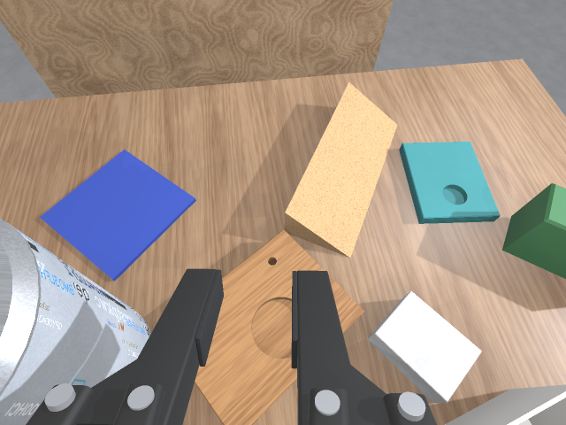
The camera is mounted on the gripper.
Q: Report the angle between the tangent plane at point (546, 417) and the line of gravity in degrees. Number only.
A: 0
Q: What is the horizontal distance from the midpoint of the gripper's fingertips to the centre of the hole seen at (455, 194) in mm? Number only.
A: 152
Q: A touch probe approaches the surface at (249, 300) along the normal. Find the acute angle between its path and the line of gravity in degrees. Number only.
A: 0
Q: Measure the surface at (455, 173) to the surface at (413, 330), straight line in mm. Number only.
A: 118
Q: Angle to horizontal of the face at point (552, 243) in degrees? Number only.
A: 90
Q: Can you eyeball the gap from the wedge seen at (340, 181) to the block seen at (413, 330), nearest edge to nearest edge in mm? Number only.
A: 37
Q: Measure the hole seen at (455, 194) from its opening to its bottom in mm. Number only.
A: 4
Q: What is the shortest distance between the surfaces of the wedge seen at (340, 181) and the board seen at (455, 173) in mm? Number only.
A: 7
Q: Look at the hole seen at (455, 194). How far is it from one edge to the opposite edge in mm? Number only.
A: 16
